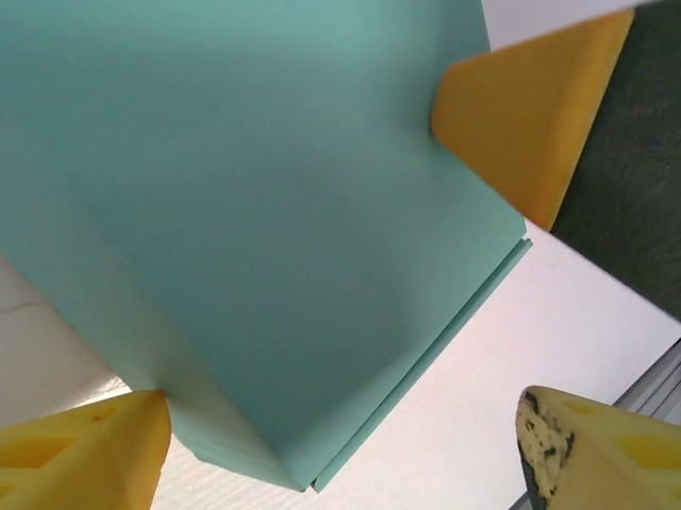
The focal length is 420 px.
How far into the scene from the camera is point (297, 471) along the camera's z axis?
0.085 m

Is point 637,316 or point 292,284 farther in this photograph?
point 637,316

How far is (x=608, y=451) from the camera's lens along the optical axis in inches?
2.52

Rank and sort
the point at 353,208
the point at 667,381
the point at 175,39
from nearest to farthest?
the point at 175,39, the point at 353,208, the point at 667,381

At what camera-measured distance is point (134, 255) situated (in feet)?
0.203

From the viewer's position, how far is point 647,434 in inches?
2.76

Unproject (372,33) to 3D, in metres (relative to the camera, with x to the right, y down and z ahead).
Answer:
(0.008, -0.048, 0.090)

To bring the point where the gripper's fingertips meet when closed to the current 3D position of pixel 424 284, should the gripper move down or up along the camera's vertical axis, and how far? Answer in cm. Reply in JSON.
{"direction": "up", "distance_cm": 2.7}

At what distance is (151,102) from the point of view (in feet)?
0.202

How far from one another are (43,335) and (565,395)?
114mm

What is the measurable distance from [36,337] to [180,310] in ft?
0.164

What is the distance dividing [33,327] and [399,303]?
0.272 feet

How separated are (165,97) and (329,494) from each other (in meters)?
0.153

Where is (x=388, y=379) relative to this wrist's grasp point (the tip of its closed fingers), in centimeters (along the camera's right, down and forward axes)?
(1.1, -0.5, 0.7)

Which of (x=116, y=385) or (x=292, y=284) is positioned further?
(x=116, y=385)

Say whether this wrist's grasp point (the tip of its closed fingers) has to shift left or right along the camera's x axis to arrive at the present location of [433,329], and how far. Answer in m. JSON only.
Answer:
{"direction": "right", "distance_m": 0.024}

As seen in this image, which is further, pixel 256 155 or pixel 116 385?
pixel 116 385

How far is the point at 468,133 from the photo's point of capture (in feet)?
0.297

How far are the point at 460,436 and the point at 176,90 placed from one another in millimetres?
209

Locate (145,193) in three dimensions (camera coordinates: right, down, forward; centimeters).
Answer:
(-2.8, -0.9, 6.2)

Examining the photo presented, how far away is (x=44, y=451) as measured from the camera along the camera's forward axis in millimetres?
73

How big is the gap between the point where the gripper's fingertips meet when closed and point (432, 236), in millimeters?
47

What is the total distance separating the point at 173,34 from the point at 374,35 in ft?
0.147

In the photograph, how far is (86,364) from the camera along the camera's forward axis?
0.100 m

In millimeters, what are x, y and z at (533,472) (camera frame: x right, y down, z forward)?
(41, 45, 86)

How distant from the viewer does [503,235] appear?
13.0 centimetres

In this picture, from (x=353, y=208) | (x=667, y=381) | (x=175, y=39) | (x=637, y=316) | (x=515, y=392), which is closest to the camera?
(x=175, y=39)
